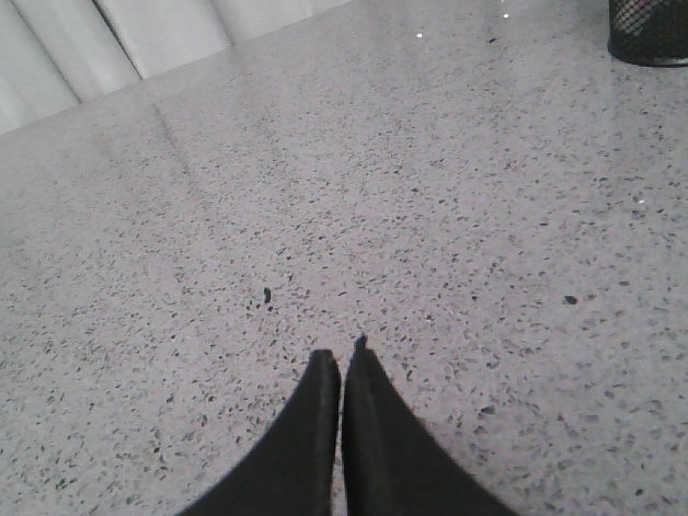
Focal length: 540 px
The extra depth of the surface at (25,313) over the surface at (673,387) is one hundred thirty-one millimetres.
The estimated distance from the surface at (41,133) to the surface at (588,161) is five hundred fourteen millimetres.
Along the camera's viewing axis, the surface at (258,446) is seventy-seven millimetres out.
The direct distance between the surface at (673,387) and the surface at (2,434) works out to two hundred twenty-seven millimetres.
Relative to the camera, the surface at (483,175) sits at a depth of two hundred forty-one millimetres.
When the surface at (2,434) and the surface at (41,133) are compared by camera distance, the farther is the surface at (41,133).
